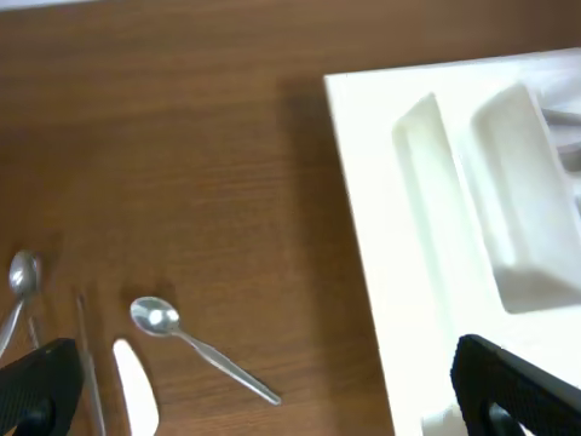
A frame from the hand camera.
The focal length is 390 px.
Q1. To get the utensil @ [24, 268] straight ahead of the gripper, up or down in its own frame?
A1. The gripper should go down.

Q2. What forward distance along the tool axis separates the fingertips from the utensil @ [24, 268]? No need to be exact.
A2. 21 centimeters ahead.

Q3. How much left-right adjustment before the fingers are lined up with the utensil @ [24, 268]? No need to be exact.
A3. Looks like 21 centimeters left.

